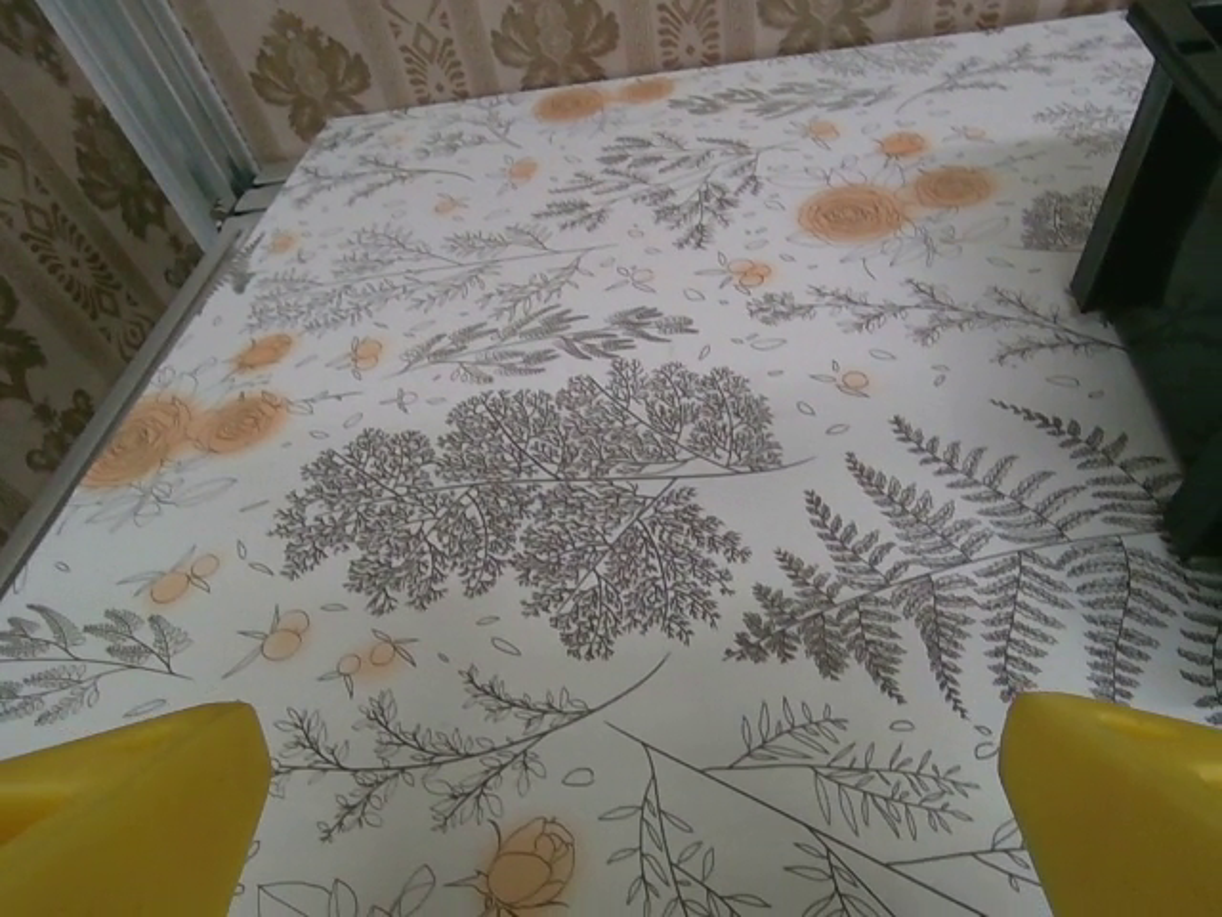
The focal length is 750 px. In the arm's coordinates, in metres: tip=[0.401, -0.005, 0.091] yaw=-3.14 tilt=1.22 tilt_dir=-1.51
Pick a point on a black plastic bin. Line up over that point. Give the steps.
Black plastic bin: pixel (1152, 258)
Where the gripper would land: (687, 889)
Offset right in the image ≈ 0.145 m
Offset up in the image ≈ 0.147 m
Image right, in the arm's axes = (cos(yaw), sin(yaw)) = (cos(-3.14), sin(-3.14)) = (-1.000, -0.002)
Image up, in the arm's axes = (-sin(yaw), cos(yaw)) = (0.002, -1.000)
Move = offset right × image right + offset up × image up = 0.145 × (-1.000, -0.002) + 0.147 × (0.002, -1.000) = (-0.145, -0.147) m
Target = tip + move = (0.401, -0.005) + (-0.145, -0.147) = (0.256, -0.152) m
Length of the move = √((-0.145)² + (-0.147)²) = 0.206 m
Lined up to begin with (within 0.02 m)? 0.206 ≥ 0.02, so no
